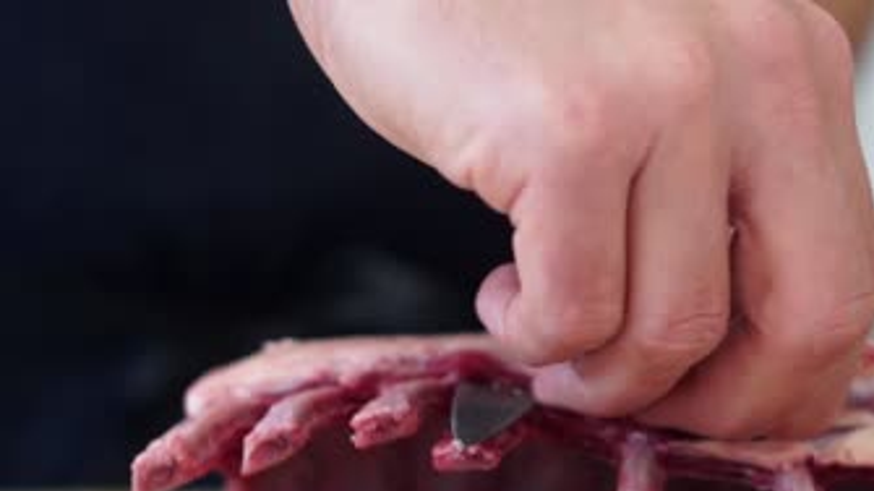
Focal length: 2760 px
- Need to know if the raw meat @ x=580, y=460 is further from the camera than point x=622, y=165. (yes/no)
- Yes.
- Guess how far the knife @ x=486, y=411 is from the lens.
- It's roughly 54.0 centimeters from the lens.
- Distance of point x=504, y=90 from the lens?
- Its depth is about 47.9 centimeters.
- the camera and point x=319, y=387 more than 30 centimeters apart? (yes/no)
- Yes.
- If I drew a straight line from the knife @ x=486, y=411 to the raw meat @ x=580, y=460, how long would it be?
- approx 4.1 centimeters
